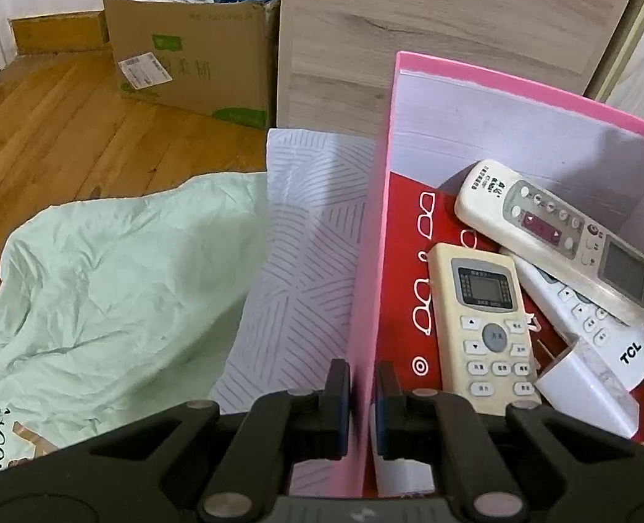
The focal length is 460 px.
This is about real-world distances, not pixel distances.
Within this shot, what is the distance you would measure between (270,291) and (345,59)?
0.45 meters

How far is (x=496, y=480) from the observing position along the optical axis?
0.06 metres

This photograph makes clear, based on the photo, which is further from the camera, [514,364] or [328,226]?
[328,226]

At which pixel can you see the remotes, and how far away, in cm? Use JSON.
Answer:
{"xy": [483, 328], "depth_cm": 22.5}

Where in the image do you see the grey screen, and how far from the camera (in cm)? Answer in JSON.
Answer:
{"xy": [625, 270], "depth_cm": 24.1}

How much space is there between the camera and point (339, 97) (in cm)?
66.1

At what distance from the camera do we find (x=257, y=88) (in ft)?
2.48

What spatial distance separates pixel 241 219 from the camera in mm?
706

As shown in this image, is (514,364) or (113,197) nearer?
(514,364)

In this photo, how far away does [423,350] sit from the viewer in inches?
8.84

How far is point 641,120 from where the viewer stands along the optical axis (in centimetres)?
22.4

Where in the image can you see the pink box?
(376, 228)

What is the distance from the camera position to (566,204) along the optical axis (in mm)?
262

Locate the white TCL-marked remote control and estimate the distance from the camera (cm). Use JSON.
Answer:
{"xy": [611, 336], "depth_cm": 23.7}

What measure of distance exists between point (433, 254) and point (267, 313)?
3.91 inches

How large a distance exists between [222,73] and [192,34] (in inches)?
3.57

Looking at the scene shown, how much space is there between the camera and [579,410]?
196 mm

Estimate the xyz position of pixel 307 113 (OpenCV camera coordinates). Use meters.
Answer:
(-0.025, -0.230, 0.697)

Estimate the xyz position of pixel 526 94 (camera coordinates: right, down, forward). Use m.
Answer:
(0.114, -0.096, 0.233)

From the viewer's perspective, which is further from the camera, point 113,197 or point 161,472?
point 113,197

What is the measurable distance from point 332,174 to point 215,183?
17.83 inches
